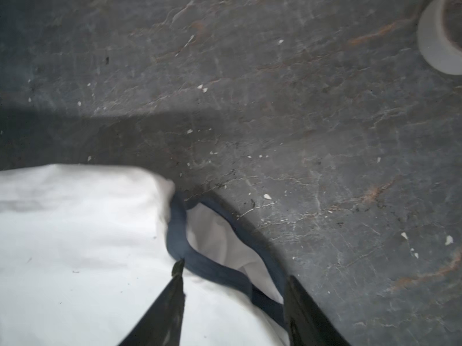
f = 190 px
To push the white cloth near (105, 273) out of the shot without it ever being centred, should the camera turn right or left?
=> right
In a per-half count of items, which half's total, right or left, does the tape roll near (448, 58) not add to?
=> left
